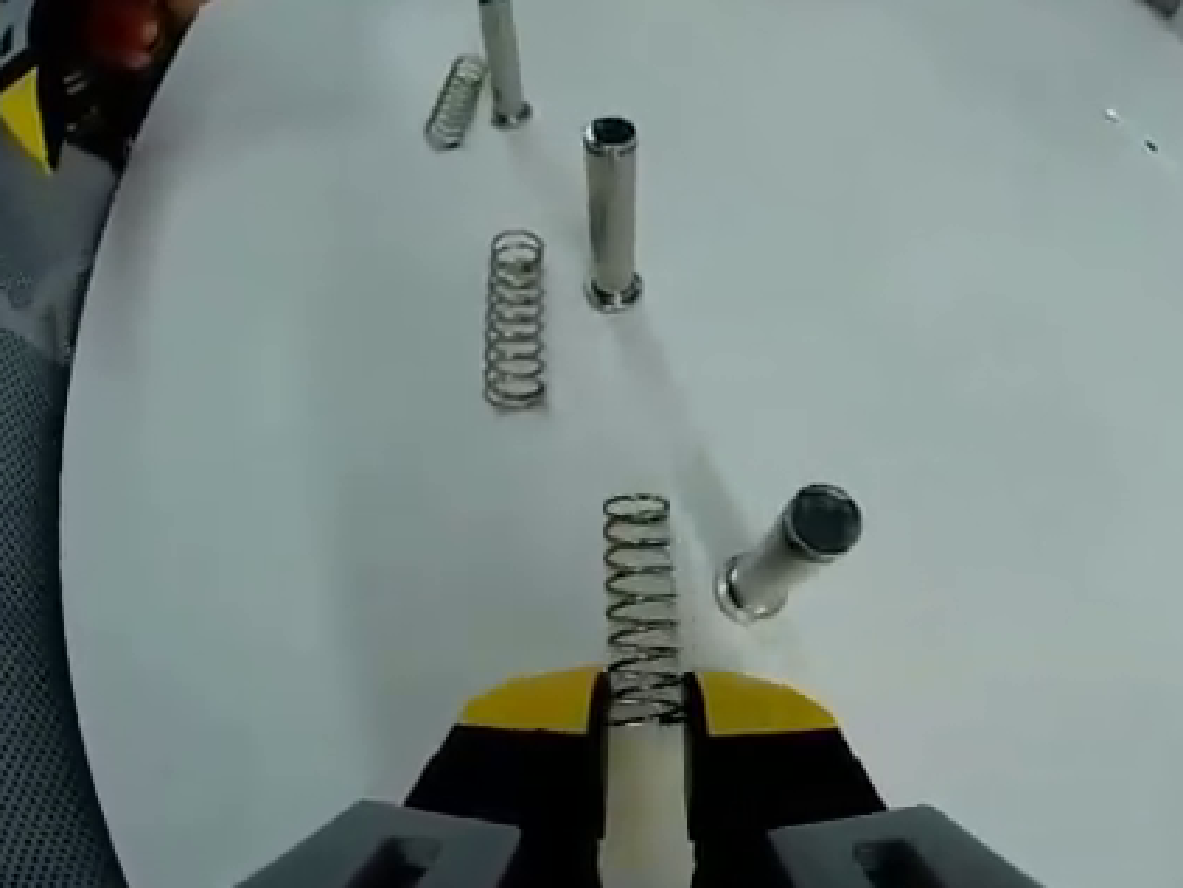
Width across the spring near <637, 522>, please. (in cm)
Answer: About 1.6 cm.
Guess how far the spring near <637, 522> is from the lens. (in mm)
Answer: 141 mm, roughly.
